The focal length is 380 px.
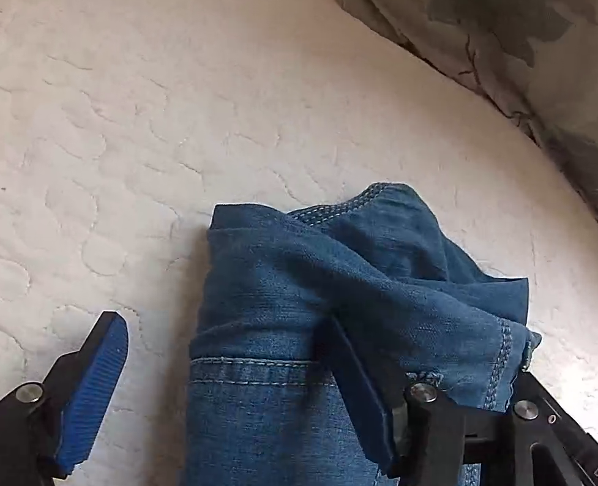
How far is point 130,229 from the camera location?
135 mm

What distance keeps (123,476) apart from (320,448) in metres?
0.075

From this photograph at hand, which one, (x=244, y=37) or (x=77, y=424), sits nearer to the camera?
(x=77, y=424)

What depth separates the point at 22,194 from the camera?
116 millimetres

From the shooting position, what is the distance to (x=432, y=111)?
0.252 m

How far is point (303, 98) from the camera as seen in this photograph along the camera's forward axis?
19.5 cm

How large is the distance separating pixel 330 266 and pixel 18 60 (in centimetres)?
17.0

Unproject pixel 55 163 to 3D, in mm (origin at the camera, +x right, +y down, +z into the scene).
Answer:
(-97, -32, 126)

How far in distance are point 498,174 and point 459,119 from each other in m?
0.055

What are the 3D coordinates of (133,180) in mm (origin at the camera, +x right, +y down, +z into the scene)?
(-67, -25, 140)

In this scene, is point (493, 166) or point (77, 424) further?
point (493, 166)

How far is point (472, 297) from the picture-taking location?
169 mm

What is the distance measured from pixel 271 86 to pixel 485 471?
0.622 ft

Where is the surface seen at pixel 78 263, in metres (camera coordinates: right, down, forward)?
(-0.081, 0.009, 0.122)

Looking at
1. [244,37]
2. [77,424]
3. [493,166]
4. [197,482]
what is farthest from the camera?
[493,166]

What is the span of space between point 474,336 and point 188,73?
0.173m

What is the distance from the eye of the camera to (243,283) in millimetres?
113

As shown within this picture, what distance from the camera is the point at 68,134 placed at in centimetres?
13.1

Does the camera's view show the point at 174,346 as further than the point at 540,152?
No

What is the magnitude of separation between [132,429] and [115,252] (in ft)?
0.225

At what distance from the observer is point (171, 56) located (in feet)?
0.541

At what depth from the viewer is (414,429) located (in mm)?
73

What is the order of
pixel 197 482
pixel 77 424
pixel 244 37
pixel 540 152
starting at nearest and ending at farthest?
1. pixel 77 424
2. pixel 197 482
3. pixel 244 37
4. pixel 540 152
